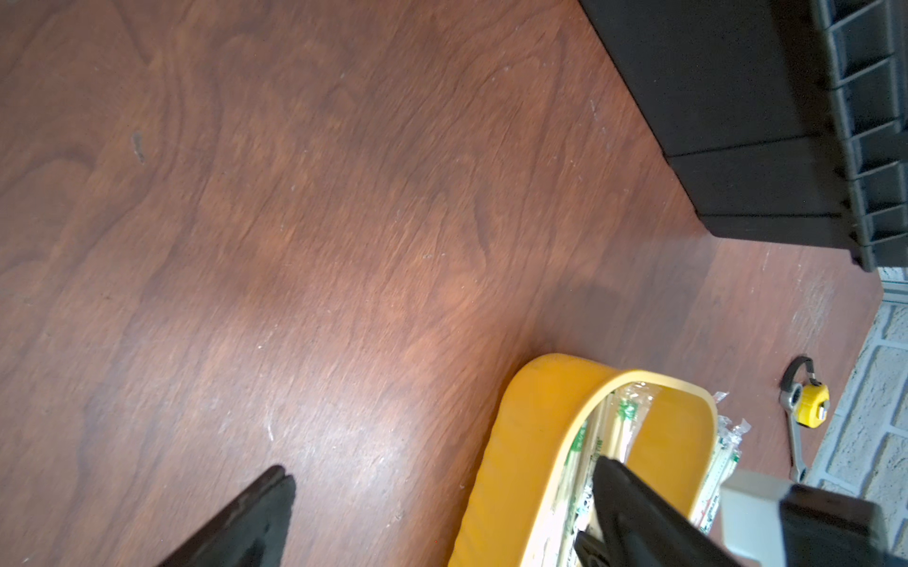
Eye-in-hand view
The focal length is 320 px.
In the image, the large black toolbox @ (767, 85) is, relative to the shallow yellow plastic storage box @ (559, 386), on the right.
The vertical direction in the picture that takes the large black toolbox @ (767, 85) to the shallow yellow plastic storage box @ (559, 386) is down.
